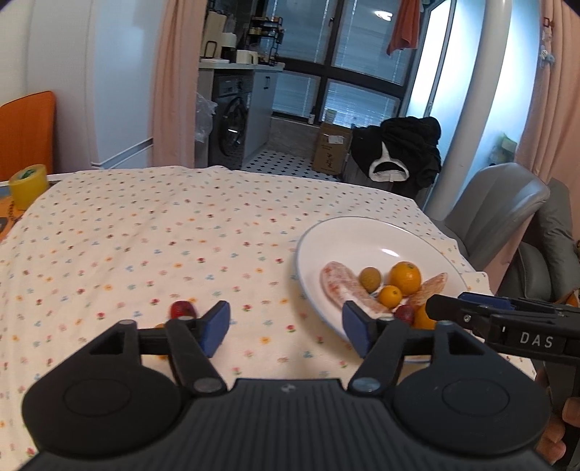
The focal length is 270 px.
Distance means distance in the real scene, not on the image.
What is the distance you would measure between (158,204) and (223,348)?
0.244m

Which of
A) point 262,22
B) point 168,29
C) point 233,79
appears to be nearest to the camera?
point 168,29

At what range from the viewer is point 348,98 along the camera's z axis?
239.0 centimetres

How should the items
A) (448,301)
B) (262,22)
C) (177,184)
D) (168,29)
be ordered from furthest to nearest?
1. (262,22)
2. (168,29)
3. (177,184)
4. (448,301)

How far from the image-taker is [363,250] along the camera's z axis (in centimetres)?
32.5

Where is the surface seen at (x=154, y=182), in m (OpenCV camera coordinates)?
(-0.223, -0.101, 0.406)

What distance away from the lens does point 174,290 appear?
244 millimetres

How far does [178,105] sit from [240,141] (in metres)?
0.974

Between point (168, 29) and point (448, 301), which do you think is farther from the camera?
point (168, 29)

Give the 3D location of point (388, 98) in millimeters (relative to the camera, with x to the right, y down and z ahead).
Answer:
(997, -1421, 2267)

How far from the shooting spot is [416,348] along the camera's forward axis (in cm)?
8.3

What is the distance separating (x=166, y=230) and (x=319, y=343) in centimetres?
22.0

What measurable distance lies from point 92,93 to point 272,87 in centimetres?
198.9

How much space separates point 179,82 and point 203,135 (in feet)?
1.458

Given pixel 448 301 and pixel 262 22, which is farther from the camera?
pixel 262 22

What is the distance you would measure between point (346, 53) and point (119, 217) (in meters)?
2.668

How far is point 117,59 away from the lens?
2.041 ft

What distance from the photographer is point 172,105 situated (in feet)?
3.186

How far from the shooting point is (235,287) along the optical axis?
0.859 feet

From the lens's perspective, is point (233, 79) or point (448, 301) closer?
point (448, 301)

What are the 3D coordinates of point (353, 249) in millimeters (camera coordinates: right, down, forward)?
(81, 8, 322)

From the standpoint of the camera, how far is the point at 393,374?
6.3 centimetres

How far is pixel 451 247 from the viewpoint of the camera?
0.393 meters
